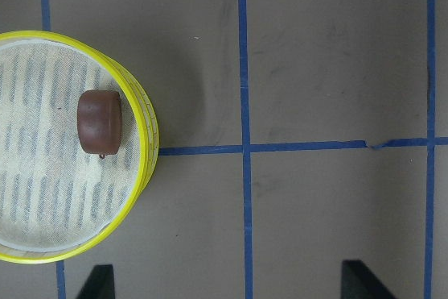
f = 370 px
Next: overall length of the dark reddish-brown bun. (in centimetres) Digits only.
6.2

How wide should I open the fingers to get around the dark reddish-brown bun (centimetres)? Digits only.
4.1

From where this photo was taken, how far away is the dark reddish-brown bun (centimetres)? Digits only.
34.6

